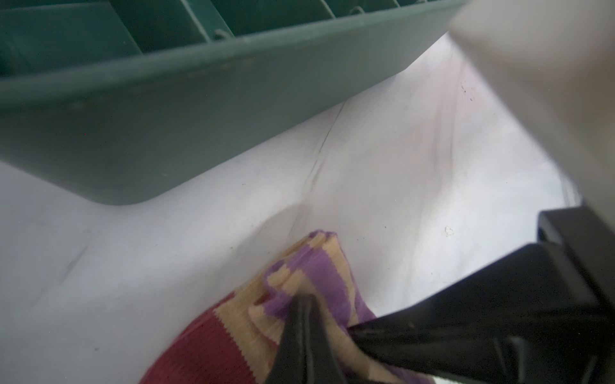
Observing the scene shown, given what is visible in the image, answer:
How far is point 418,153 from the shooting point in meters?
0.202

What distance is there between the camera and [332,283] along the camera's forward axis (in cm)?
9.7

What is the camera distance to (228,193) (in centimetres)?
11.9

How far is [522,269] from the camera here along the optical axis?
0.063m

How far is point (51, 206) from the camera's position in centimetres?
8.8

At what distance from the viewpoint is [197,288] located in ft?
0.328

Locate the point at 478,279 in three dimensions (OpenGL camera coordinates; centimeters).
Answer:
(5.6, -2.8, -7.0)

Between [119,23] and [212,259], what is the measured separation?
0.133 metres

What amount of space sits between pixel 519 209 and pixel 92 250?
370 millimetres

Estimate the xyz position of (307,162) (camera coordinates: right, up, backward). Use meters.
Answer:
(0.002, 0.016, -0.147)

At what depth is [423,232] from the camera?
17.3 centimetres

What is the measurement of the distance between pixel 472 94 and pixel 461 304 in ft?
1.062

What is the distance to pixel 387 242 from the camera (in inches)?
6.10

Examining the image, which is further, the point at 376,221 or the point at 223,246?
the point at 376,221

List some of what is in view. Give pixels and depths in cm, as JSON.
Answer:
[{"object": "cuff", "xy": [309, 266], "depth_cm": 9.5}]

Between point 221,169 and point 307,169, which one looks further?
point 307,169

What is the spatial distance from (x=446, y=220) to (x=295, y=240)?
14.4cm
